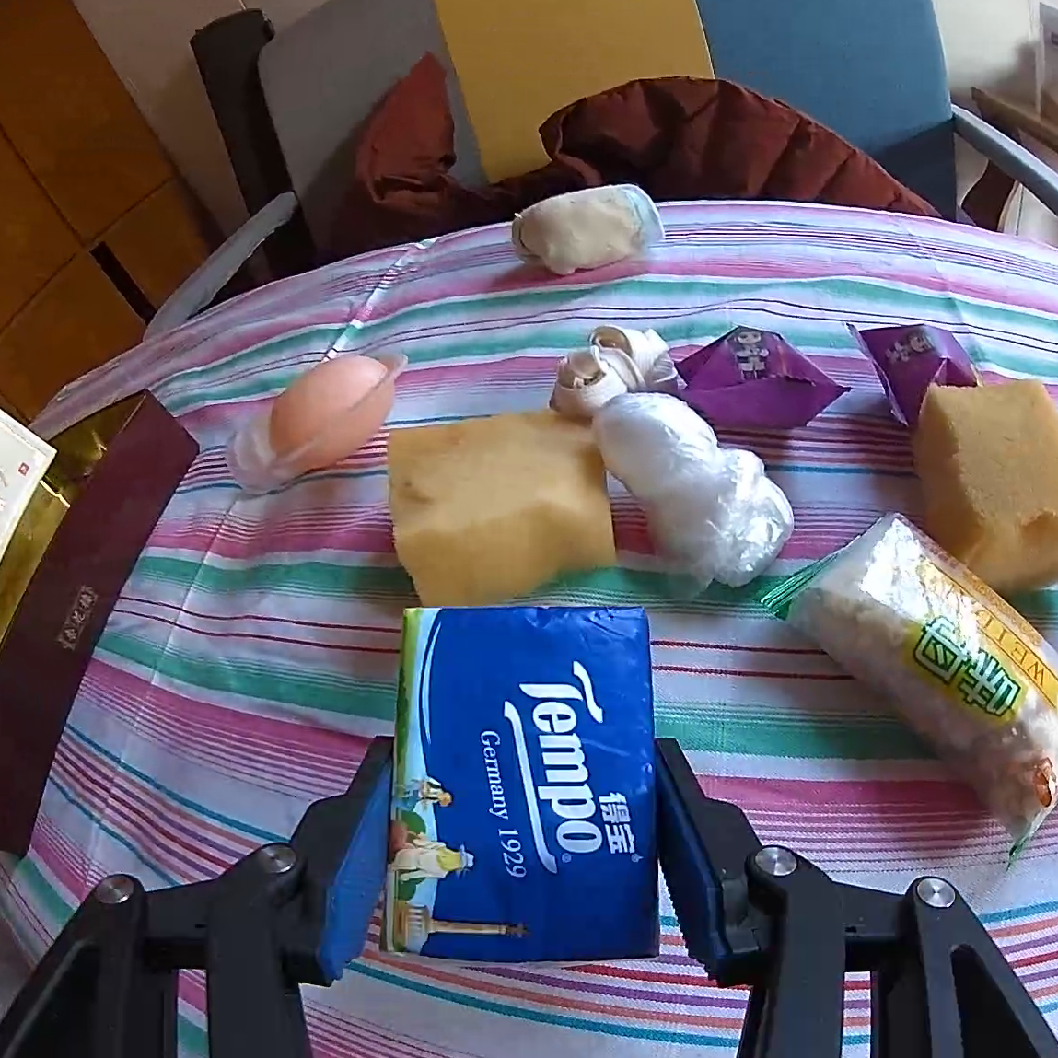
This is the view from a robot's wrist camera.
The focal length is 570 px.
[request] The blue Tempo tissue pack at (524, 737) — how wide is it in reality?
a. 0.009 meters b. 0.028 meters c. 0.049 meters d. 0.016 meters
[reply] c
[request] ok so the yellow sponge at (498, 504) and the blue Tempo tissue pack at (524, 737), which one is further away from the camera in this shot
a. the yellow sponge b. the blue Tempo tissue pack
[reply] a
